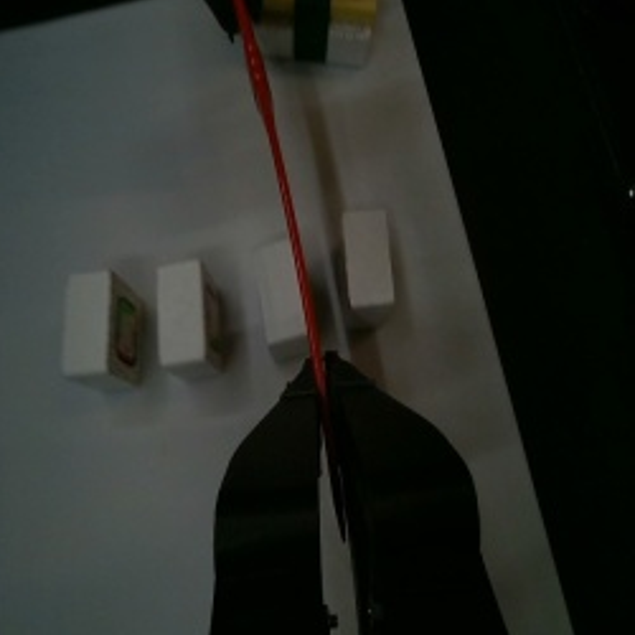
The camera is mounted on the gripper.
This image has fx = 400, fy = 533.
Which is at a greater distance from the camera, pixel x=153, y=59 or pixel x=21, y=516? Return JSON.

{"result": "pixel x=153, y=59"}

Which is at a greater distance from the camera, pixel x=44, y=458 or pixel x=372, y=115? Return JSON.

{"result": "pixel x=372, y=115"}

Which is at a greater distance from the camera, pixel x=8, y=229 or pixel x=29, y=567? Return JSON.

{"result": "pixel x=8, y=229"}

